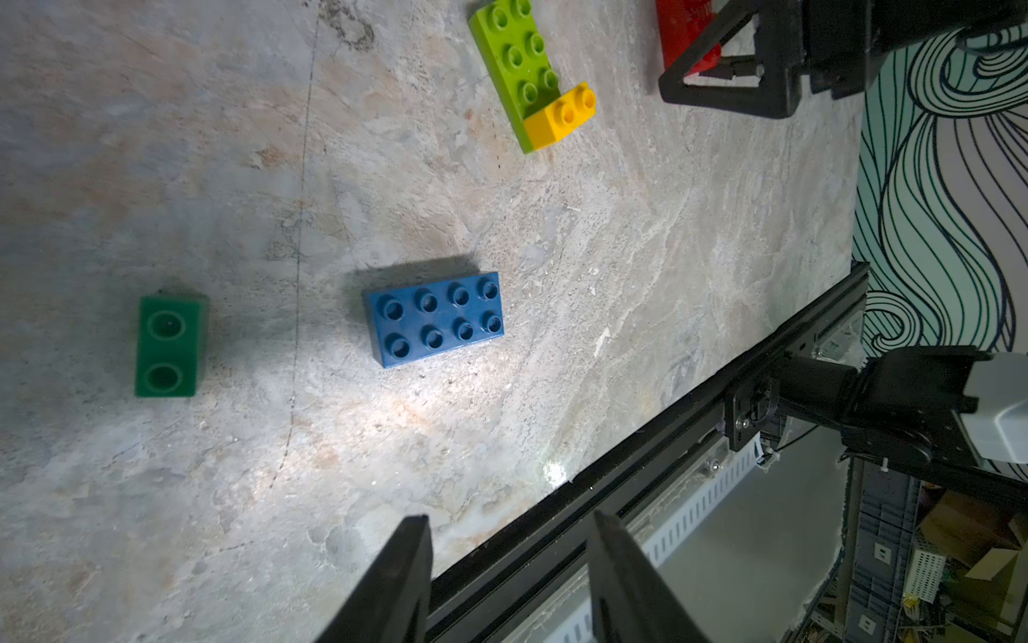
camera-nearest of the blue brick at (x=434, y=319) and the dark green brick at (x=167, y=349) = dark green brick
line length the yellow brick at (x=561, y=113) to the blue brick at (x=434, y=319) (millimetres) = 112
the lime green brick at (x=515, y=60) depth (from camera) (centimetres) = 18.0
